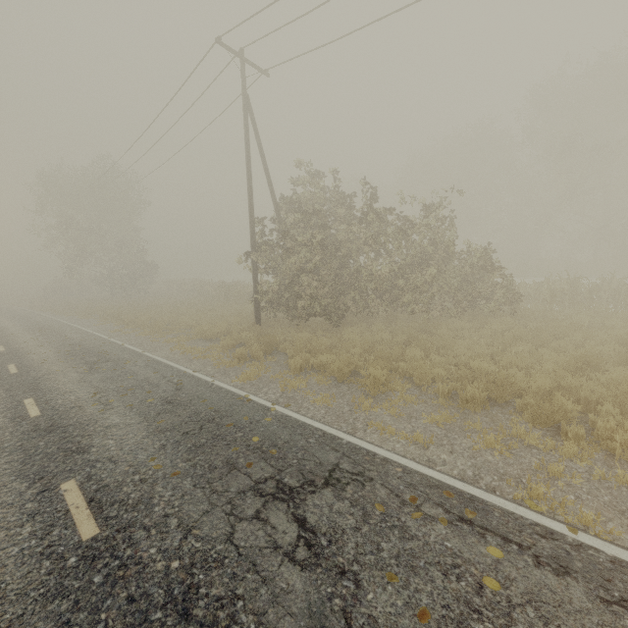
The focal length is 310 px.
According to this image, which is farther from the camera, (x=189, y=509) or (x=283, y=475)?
(x=283, y=475)

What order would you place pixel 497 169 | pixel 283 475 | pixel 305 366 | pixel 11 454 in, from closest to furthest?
pixel 283 475 → pixel 11 454 → pixel 305 366 → pixel 497 169

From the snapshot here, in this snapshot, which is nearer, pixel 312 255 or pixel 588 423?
pixel 588 423

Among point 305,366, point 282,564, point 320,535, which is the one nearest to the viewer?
point 282,564

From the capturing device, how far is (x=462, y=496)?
412cm

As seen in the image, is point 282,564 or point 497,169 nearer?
point 282,564

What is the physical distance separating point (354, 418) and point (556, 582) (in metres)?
3.87

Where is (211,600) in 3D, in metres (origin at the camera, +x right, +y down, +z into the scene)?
(-0.97, 2.70, 2.97)

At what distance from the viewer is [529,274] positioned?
31.0 meters

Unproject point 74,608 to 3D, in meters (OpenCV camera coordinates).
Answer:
(-2.28, 2.80, 2.98)

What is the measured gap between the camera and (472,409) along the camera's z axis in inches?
257

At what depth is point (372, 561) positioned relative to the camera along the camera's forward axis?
3.25 meters

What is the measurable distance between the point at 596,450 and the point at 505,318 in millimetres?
8009

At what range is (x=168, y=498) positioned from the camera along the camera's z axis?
430cm

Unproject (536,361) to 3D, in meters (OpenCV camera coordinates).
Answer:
(6.18, 1.32, 8.73)

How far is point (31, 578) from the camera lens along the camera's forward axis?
130 inches

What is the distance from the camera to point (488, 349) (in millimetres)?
9969

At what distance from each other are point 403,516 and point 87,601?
133 inches

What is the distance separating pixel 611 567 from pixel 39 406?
1061cm

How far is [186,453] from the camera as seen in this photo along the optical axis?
5.32 meters
